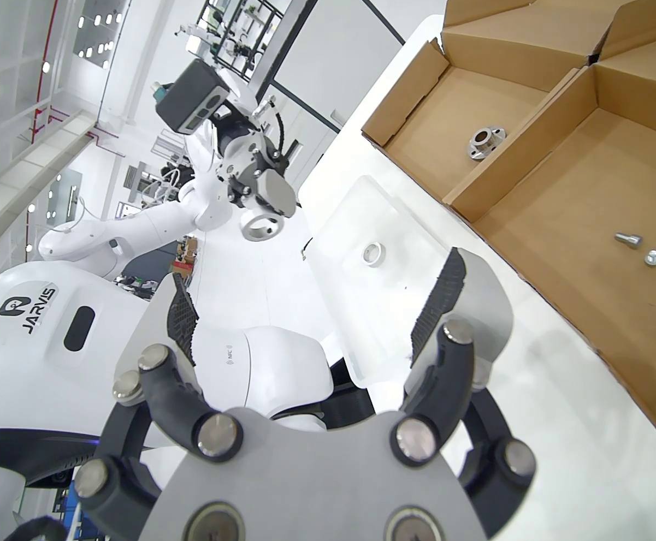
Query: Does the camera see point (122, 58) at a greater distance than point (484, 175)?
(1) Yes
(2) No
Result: (1)
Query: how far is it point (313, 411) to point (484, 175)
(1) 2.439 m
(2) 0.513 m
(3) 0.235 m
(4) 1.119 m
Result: (2)
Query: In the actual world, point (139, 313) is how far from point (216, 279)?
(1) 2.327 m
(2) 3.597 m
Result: (2)
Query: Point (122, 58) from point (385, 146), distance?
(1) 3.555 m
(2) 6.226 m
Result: (2)
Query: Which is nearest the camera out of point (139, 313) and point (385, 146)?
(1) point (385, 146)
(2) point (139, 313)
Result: (2)
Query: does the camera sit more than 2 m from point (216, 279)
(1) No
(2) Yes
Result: (2)
